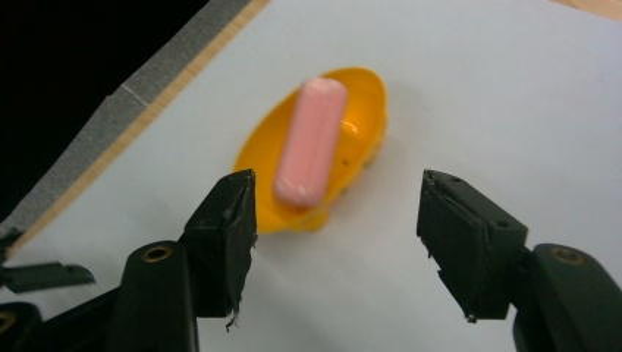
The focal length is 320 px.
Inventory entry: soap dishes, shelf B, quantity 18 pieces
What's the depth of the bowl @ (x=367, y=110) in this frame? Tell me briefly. 9.0 inches, roughly.
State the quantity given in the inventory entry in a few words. 18 pieces
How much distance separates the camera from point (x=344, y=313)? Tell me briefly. Around 8.4 inches.
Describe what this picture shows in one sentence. A black two-fingered gripper is held over a white surface where a pink cylindrical object rests in a yellow dish.
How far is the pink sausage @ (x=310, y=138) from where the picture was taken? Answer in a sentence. The pink sausage @ (x=310, y=138) sits about 7.6 inches away.
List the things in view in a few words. Gripper fingers, dish, sausage-like object, tabletop
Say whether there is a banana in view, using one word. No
